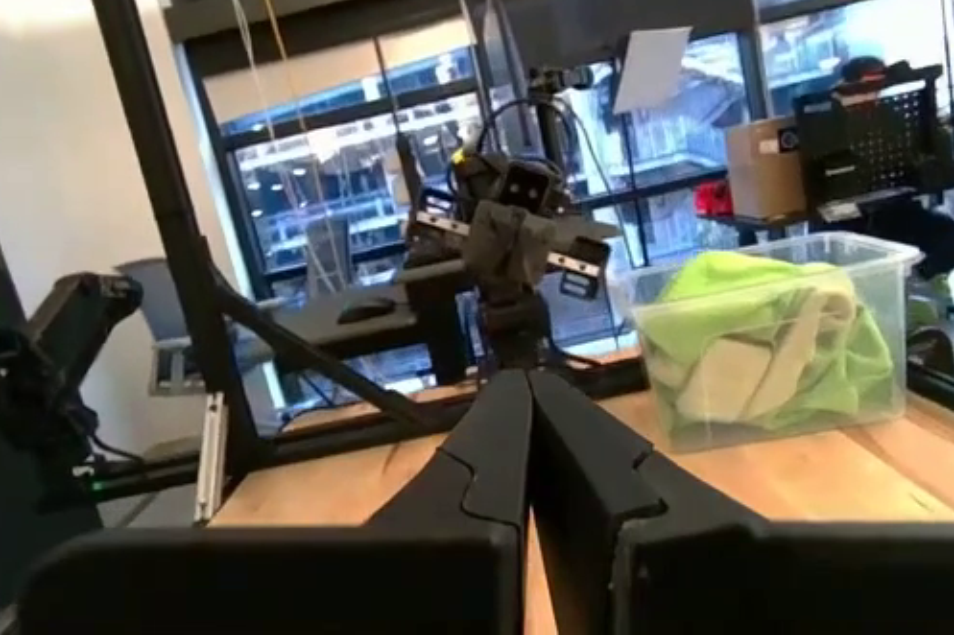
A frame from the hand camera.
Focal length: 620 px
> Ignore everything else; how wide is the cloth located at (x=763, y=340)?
0.153 meters
